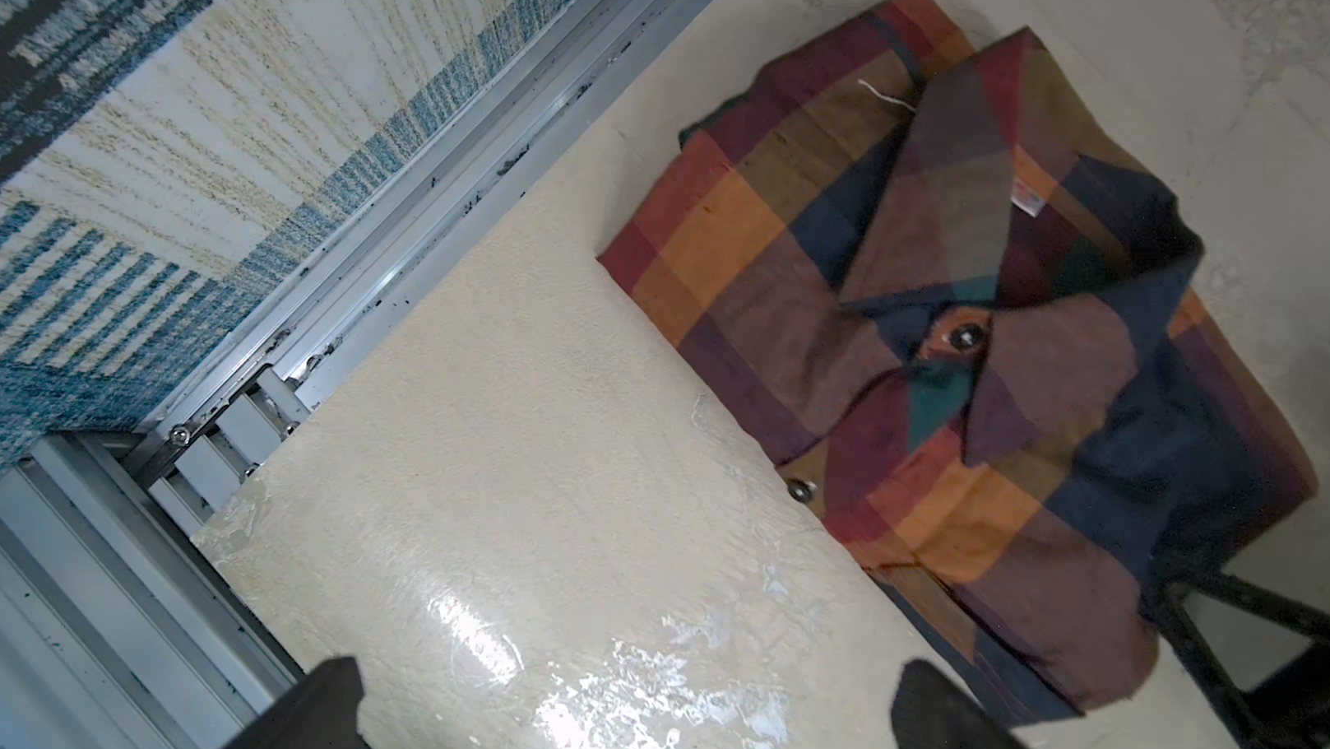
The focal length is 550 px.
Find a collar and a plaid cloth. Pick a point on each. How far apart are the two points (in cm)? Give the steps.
Collar: pixel (1027, 225), depth ≈ 28.0 cm
Plaid cloth: pixel (912, 266), depth ≈ 23.8 cm
Offset in the image plane ≈ 8.5 cm
Depth offset = 28.0 − 23.8 = 4.2 cm
Distance = √(offset in the image plane² + depth offset²) = √(8.5² + 4.2²) = 9.5 cm
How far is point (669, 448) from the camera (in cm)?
28.9
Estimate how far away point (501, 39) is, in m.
0.339
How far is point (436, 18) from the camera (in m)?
0.290
